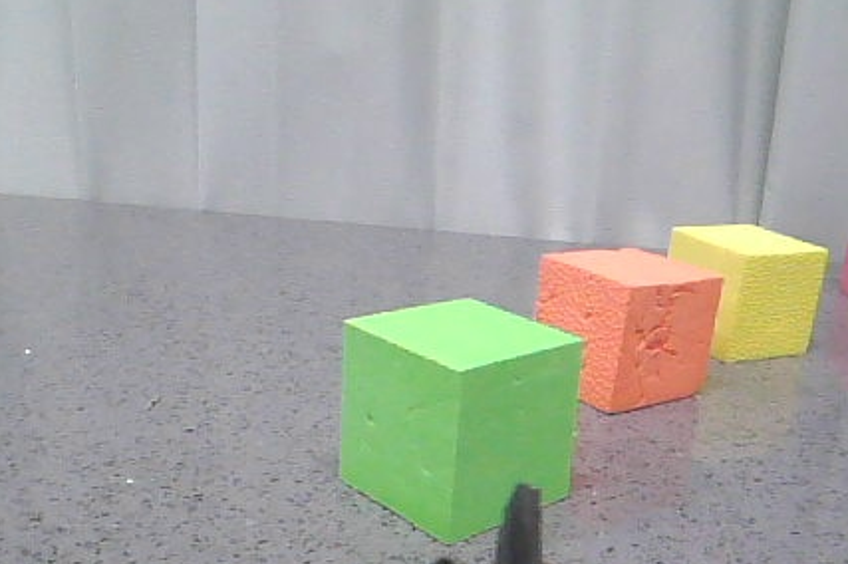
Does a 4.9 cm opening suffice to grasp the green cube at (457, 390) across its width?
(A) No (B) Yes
(A) No

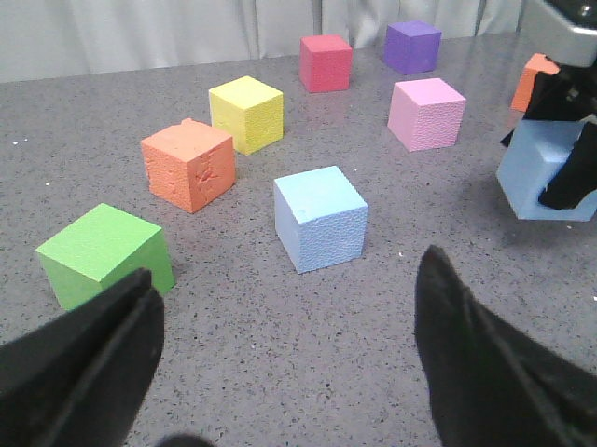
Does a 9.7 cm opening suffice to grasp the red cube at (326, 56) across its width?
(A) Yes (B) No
(A) Yes

